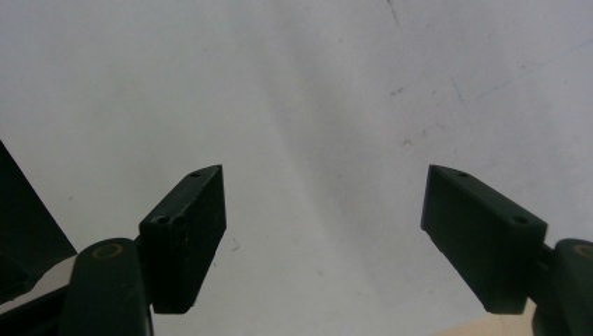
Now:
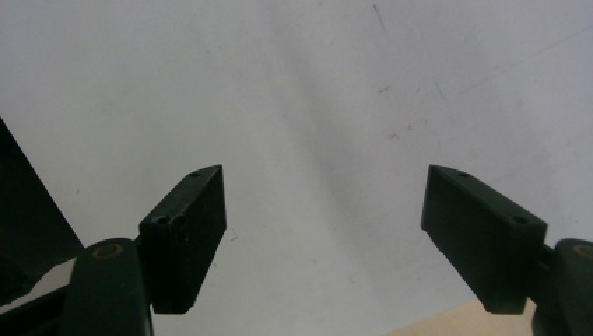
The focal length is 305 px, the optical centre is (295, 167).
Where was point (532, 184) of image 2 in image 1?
[556, 194]
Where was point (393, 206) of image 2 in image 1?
[405, 216]
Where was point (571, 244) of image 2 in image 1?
on the gripper
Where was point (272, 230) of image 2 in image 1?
[275, 240]
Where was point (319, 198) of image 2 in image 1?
[325, 207]
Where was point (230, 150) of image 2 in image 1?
[230, 156]
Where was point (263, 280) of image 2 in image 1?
[266, 292]
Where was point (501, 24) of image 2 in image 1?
[529, 19]
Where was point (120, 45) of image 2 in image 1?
[111, 43]
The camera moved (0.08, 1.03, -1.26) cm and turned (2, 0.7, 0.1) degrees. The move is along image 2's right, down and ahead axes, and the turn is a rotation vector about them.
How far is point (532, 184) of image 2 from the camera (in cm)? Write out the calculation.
In image 1: (556, 194)
Lens distortion: small
With the camera's turn undone = (556, 194) rotated by (-2, -0.7, -0.1) degrees = (551, 204)
Disparity in y = 204 − 184 = 20 px
Pixels from centre = 204 − 167 = 37 px
Depth = (focal length × move down − pixels from centre × move ahead) / disparity = (305 × 1.03 − 37 × (-1.26)) / 20 = (314.15 − (-46.62)) / 20 = 360.77 / 20 = 18.0 cm
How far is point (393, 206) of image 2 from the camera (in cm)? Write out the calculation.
In image 1: (405, 216)
Lens distortion: small
With the camera's turn undone = (405, 216) rotated by (-2, -0.7, -0.1) degrees = (402, 227)
Disparity in y = 227 − 206 = 21 px
Pixels from centre = 227 − 167 = 60 px
Depth = (focal length × move down − pixels from centre × move ahead) / disparity = (305 × 1.03 − 60 × (-1.26)) / 21 = (314.15 − (-75.6)) / 21 = 389.75 / 21 = 18.6 cm
